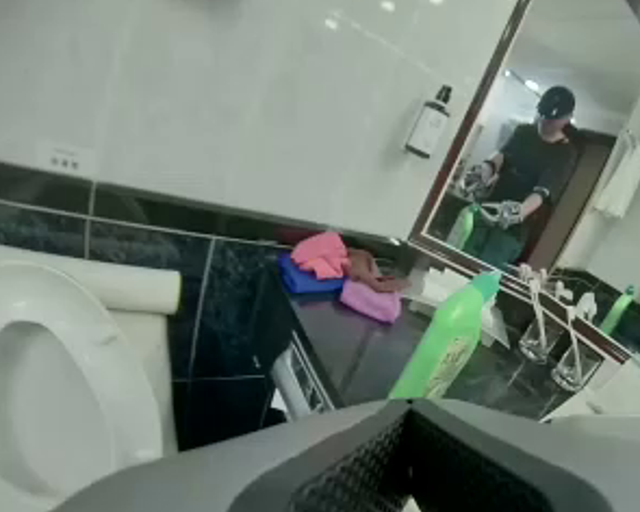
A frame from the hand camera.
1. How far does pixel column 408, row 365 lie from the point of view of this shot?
385 millimeters
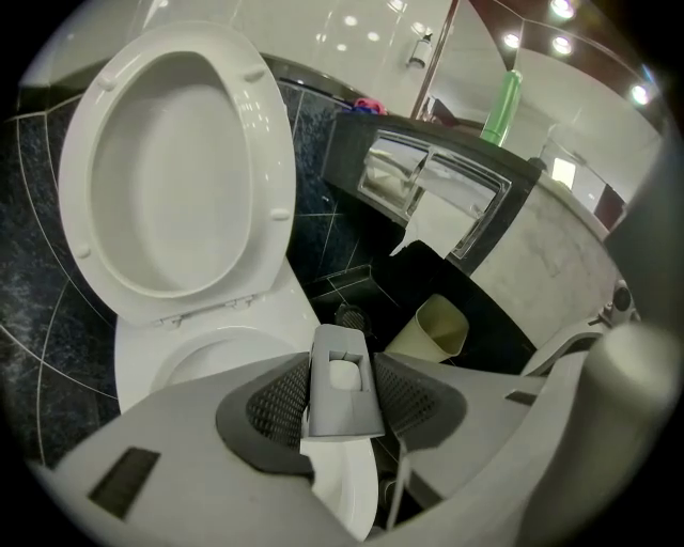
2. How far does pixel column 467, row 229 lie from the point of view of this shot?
216 millimeters
